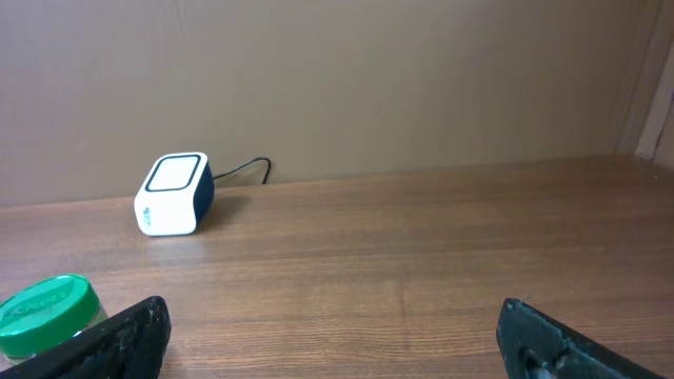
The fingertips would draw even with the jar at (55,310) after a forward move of 0.119 meters.
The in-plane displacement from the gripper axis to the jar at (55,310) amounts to 0.209 meters left and 0.117 meters down.
